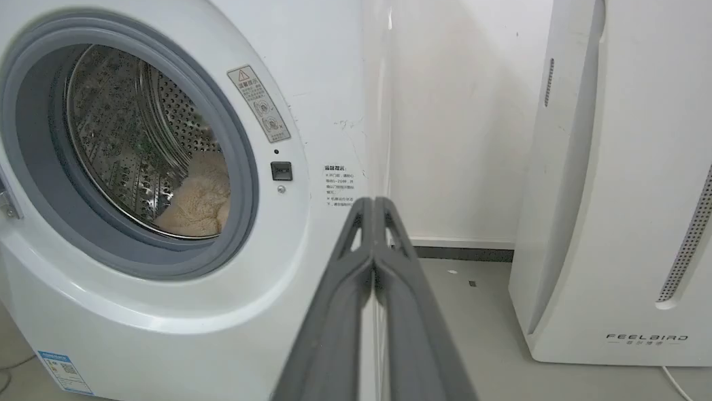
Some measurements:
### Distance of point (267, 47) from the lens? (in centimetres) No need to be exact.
Close to 30 cm.

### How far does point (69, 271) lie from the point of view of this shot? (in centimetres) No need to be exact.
Its depth is about 51 cm.

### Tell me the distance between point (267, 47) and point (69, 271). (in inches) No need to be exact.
approx 19 in

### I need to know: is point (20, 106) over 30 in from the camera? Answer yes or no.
no

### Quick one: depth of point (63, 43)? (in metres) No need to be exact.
0.35 m.

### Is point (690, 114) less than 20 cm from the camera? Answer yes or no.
no

